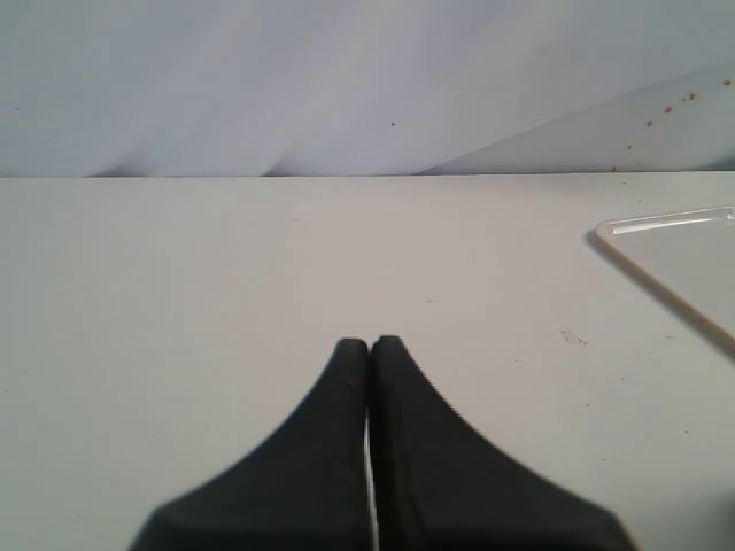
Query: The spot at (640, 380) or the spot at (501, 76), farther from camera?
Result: the spot at (501, 76)
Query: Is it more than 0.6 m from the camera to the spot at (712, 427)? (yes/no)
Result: no
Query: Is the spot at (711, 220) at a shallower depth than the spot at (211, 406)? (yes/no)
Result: no
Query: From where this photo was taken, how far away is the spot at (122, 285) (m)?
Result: around 0.490 m
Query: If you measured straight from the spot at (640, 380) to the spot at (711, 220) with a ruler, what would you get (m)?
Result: around 0.312 m
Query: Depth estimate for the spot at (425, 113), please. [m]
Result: around 0.682 m
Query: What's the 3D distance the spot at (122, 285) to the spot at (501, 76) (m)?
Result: around 0.469 m
